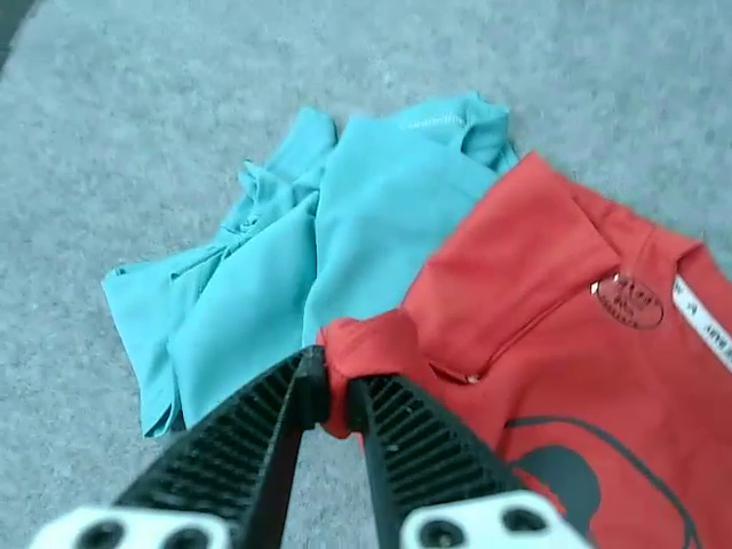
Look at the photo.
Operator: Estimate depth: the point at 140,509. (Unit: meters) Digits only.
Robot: 0.08
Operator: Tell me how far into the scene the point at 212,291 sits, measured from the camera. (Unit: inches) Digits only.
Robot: 11
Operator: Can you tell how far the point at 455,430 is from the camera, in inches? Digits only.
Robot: 4
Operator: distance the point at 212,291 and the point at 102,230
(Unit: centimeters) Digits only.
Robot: 12
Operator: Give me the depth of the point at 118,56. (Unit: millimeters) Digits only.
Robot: 380
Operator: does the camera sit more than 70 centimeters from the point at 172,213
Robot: No.
